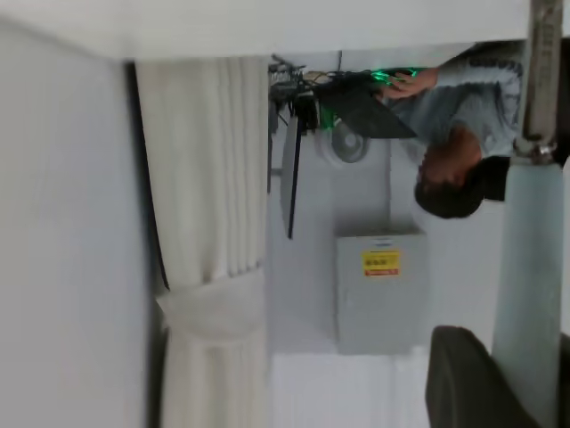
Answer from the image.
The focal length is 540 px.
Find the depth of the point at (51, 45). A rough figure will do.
53 centimetres.

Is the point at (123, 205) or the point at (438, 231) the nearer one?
Going with the point at (123, 205).

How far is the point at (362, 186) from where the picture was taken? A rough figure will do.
I'd estimate 320 centimetres.

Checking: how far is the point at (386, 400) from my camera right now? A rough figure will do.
Estimated at 332 centimetres.

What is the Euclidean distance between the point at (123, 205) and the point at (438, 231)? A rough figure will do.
It comes to 270 centimetres.

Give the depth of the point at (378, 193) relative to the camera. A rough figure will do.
Somewhere near 319 centimetres.

